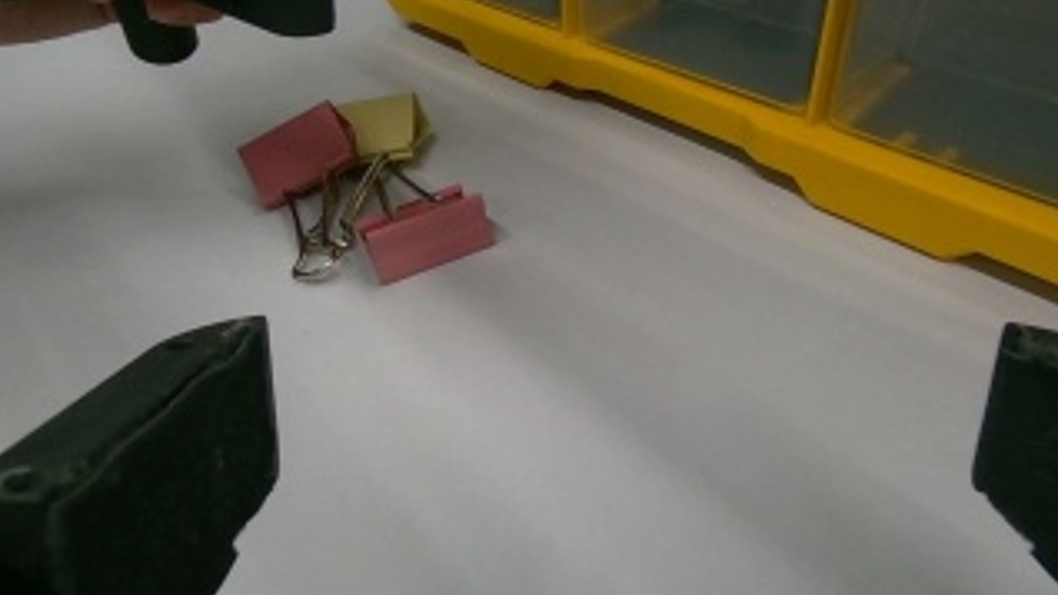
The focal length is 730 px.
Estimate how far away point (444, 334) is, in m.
0.228
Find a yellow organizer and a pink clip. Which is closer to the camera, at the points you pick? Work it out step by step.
Yellow organizer: at (966, 51), depth ≈ 20.9 cm
Pink clip: at (437, 227), depth ≈ 24.6 cm
Depths: 20.9 < 24.6
Answer: yellow organizer
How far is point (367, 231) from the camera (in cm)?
24.5
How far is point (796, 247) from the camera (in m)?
0.245
